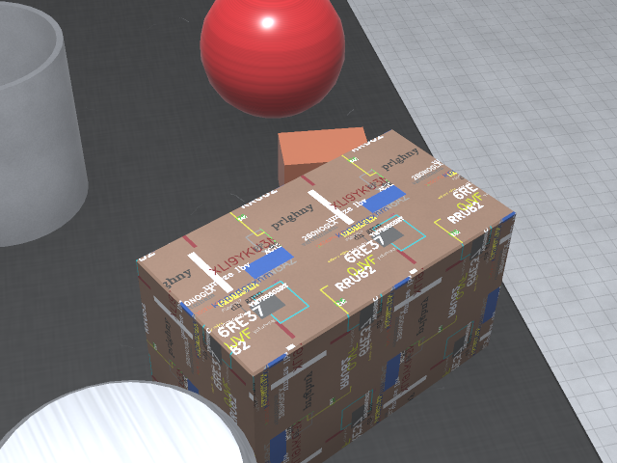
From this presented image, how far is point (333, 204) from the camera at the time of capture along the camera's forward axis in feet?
1.24

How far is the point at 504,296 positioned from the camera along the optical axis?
1.488ft

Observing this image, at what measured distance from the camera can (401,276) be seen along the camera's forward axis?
0.35 m

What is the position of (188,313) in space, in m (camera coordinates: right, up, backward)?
(-0.041, -0.028, -0.336)

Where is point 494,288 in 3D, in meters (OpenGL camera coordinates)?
(0.076, -0.024, -0.402)

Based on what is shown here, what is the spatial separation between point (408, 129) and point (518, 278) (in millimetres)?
1082

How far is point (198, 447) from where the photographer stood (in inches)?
10.13

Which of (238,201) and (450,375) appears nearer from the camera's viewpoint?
(450,375)

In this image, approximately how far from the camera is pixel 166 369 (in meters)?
0.38

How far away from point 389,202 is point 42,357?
165 millimetres

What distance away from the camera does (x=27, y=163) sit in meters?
0.45

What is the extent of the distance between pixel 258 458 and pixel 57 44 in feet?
0.71

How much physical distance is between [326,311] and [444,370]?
0.10 m

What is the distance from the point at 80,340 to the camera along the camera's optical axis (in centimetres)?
42.9

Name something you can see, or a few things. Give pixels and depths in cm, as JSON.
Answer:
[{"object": "box", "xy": [329, 297], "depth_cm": 34.2}]

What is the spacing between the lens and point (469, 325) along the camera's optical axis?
40.6cm

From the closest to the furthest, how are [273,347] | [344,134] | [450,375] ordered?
[273,347] < [450,375] < [344,134]

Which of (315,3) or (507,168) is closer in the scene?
(315,3)
